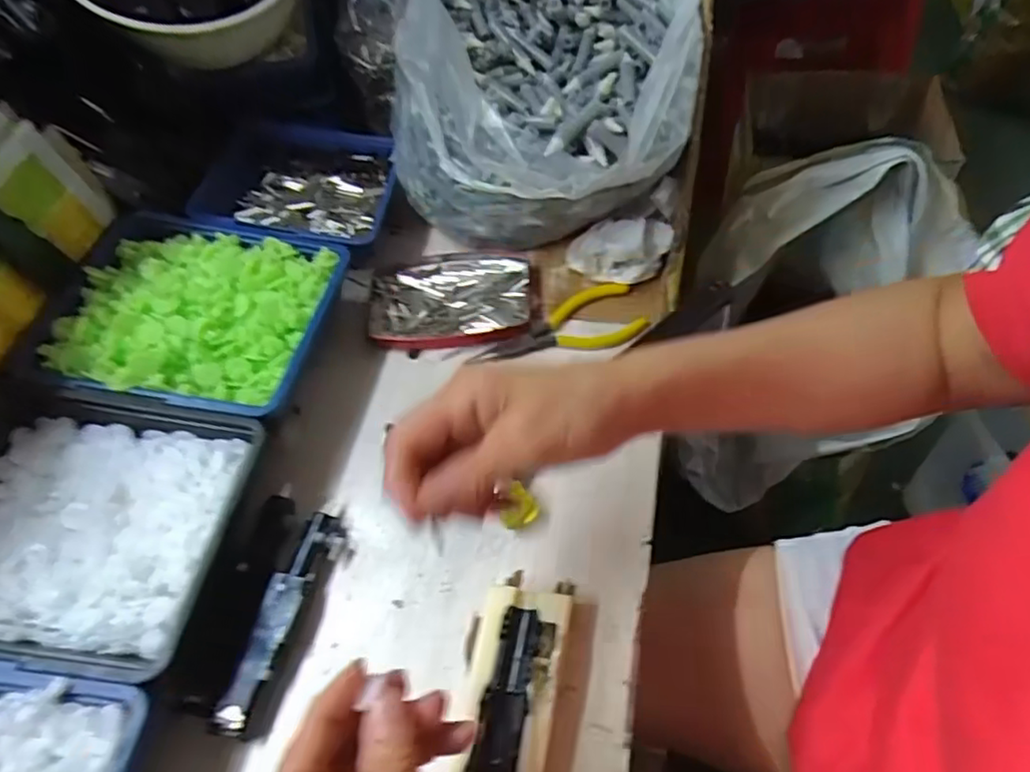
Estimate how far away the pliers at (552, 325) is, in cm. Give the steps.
Edges: (470, 362), (646, 318)
True size parallel to the image plane ≈ 13.0 cm
Apparent size = √((646 − 470)² + (362 − 318)²) = 181 px
Focal length ≈ 630 px
Depth = focal length × true size / apparent size = 630 × 13.0 / 181 = 45.2 cm
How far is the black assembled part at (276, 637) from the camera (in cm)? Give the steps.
Edges: (335, 515), (215, 732)
True size parallel to the image plane ≈ 13.8 cm
Apparent size = √((335 − 215)² + (732 − 515)²) = 248 px
Depth = focal length × true size / apparent size = 630 × 13.8 / 248 = 35.1 cm
